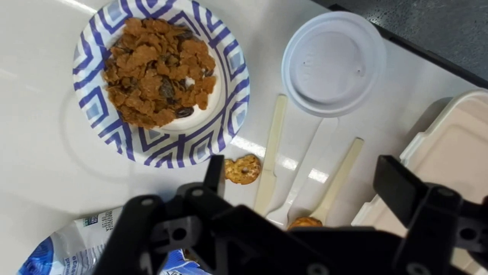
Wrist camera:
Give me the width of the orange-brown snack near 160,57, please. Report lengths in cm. 10 cm
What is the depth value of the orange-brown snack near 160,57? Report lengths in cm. 25 cm
